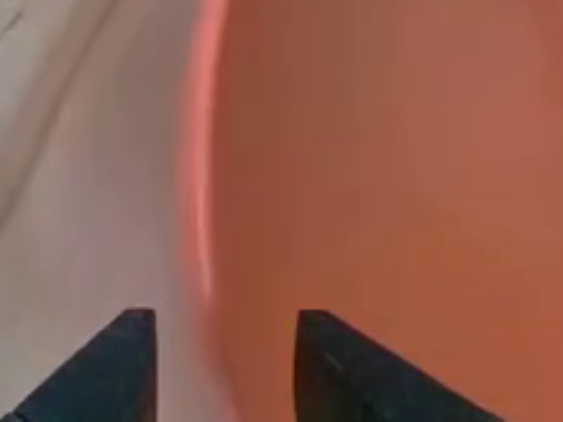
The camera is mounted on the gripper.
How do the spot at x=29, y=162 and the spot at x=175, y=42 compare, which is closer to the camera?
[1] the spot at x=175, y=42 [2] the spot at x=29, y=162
2

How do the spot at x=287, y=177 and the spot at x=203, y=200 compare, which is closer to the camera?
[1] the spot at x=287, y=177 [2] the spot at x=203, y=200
2

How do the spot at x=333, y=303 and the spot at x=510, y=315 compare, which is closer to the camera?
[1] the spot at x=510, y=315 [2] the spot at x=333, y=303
2

